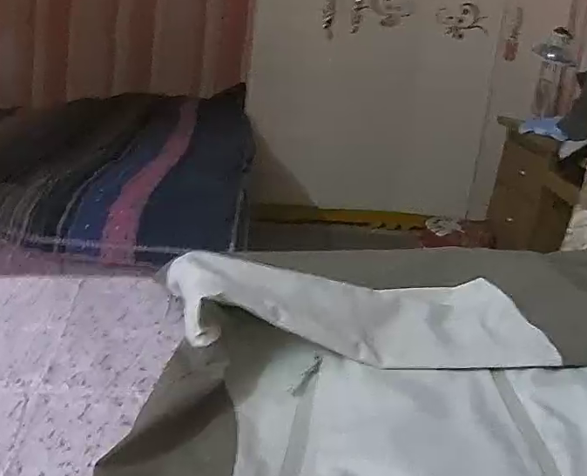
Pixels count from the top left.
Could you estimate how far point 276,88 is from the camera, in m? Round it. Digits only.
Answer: 2.53
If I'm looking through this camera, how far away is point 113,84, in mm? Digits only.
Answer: 3001
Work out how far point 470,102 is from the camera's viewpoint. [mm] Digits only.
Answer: 2558
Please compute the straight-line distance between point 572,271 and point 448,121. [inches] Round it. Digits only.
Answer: 90
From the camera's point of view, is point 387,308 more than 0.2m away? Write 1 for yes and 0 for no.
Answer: 1
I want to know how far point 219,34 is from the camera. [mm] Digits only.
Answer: 2937
